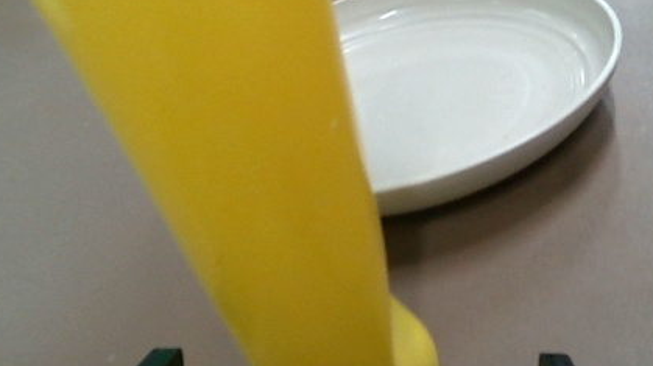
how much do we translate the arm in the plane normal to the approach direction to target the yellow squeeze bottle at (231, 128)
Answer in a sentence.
Jog 0.6 in to the left and 2.8 in up.

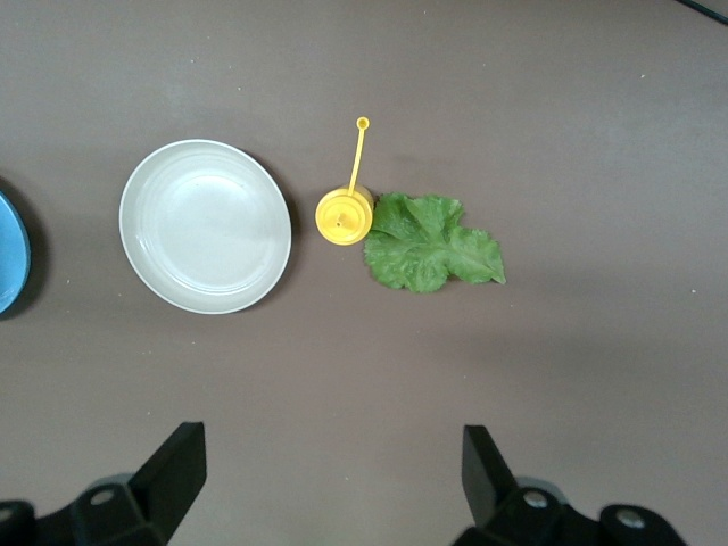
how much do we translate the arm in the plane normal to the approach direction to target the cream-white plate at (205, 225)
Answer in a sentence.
Jog 6.9 in to the left and 3.0 in up.

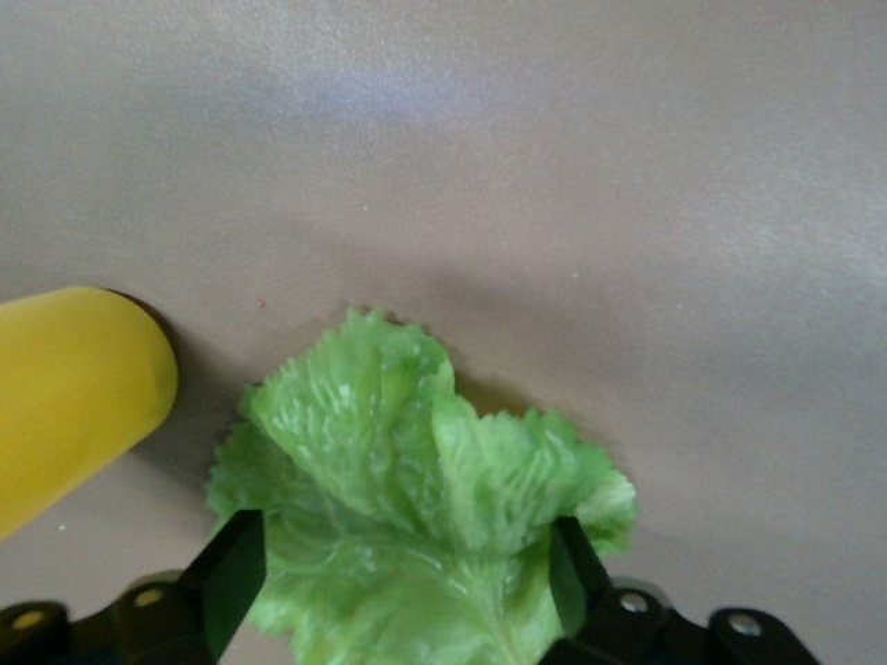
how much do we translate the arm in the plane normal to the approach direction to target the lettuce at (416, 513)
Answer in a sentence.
Jog 0.1 in to the right and 0.7 in up.

